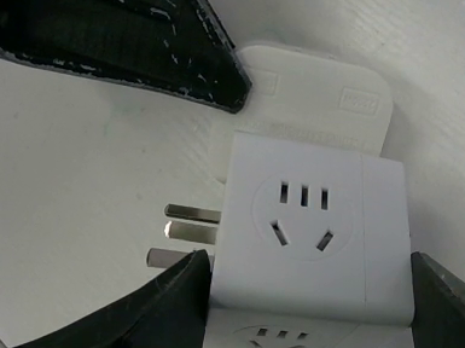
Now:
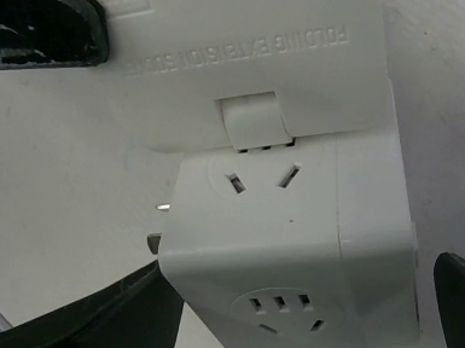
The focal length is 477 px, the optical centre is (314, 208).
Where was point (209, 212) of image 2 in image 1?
moved
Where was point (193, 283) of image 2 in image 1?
moved
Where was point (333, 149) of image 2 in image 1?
moved
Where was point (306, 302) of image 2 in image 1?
moved
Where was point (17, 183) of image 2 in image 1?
out of view
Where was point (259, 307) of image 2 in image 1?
moved
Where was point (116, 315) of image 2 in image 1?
on the gripper
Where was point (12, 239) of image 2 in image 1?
out of view
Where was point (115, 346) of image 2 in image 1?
on the gripper
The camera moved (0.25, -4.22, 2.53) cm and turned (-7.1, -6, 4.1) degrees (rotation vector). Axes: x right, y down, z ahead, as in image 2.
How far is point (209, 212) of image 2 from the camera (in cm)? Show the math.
In image 1: it moved, so can't triangulate
Estimated depth ≈ 11.0 cm
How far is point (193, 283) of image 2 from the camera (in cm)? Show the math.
In image 1: it moved, so can't triangulate
Estimated depth ≈ 11.0 cm
